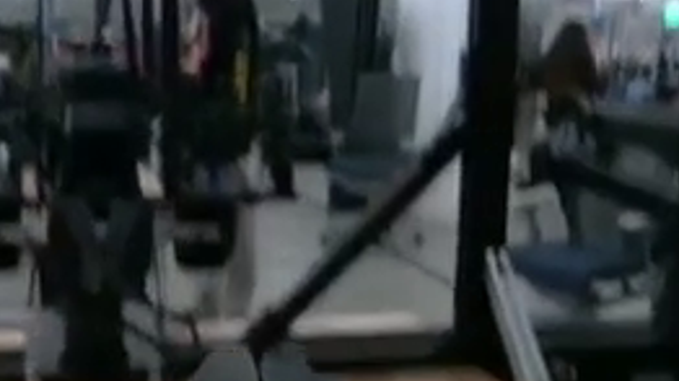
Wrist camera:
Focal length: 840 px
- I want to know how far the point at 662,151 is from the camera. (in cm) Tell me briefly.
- Close to 95.1 centimetres.
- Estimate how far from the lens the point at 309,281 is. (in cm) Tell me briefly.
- 81.4 centimetres.
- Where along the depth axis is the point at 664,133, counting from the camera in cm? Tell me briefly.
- I'd estimate 94.1 centimetres.
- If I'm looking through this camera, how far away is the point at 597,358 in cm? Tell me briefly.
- Roughly 87.4 centimetres from the viewpoint.
